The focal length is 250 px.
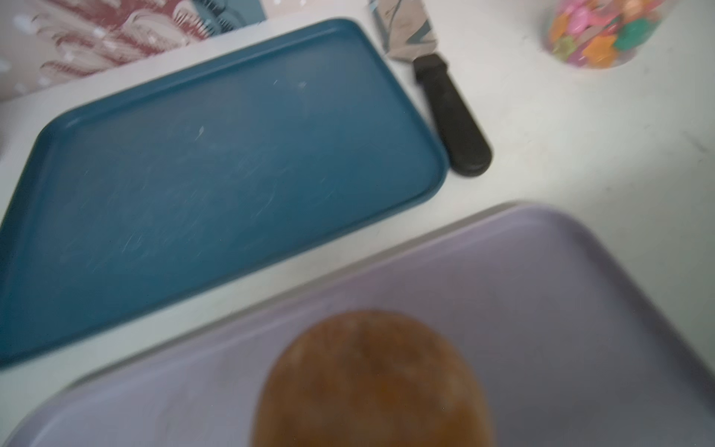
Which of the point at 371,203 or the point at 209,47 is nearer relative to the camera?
the point at 371,203

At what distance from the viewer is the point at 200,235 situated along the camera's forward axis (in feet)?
0.663

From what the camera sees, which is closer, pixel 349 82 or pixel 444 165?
pixel 444 165

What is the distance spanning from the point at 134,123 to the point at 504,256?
38.4cm

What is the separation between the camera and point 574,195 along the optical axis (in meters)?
0.184

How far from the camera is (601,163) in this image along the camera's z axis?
193 millimetres

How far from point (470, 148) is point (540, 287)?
0.103m

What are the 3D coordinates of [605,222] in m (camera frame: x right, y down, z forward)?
(0.169, 0.001, 0.172)

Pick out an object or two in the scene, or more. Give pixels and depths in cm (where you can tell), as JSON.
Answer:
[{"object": "blurred brown roller", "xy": [371, 383]}, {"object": "tray", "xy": [542, 290], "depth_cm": 15.6}]

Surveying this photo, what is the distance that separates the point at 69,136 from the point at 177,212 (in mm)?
200

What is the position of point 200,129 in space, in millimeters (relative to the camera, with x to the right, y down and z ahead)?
(-165, -89, 260)

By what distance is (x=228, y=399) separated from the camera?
0.150 meters

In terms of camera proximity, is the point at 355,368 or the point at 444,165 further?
the point at 444,165

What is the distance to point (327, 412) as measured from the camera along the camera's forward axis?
134 millimetres

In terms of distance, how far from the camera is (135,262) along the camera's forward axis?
198 millimetres

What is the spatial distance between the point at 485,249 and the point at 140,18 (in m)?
0.485

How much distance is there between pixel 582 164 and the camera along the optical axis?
0.194m

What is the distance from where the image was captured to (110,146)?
0.265m
